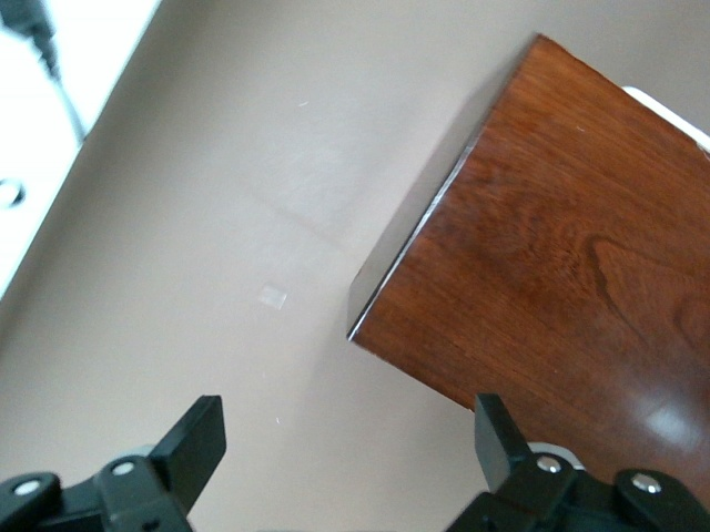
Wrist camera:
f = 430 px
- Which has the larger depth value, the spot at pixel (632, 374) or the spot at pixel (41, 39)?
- The spot at pixel (41, 39).
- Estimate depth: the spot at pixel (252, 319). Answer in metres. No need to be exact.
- 0.53 metres.
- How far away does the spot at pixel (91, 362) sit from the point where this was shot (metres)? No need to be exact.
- 0.54 metres.
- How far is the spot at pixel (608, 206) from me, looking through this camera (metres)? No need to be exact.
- 0.31 metres.
